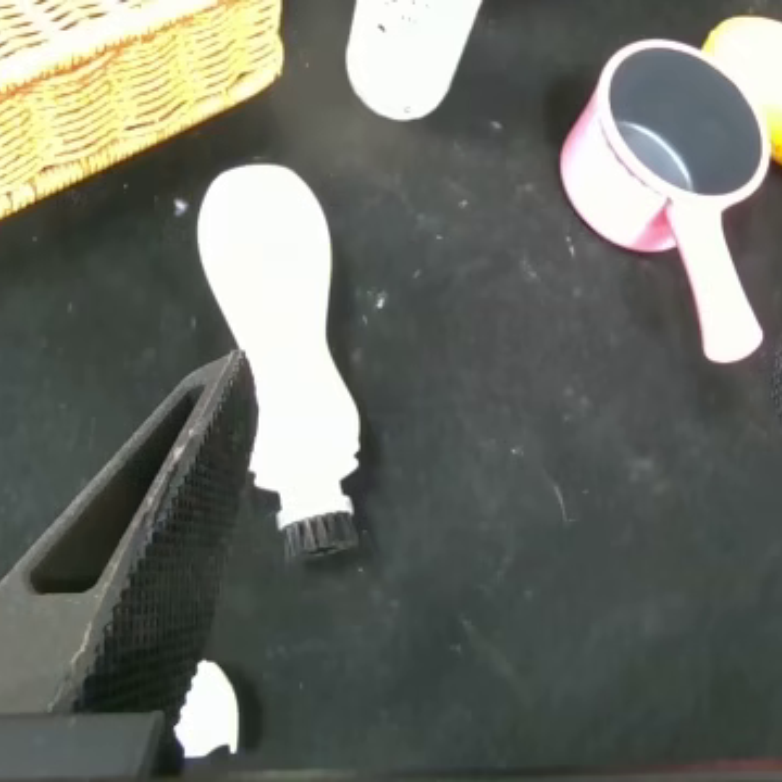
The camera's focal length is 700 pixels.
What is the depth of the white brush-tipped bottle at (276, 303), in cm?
26.1
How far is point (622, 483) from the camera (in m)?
0.305
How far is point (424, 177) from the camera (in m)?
0.327
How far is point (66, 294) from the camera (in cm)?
26.7
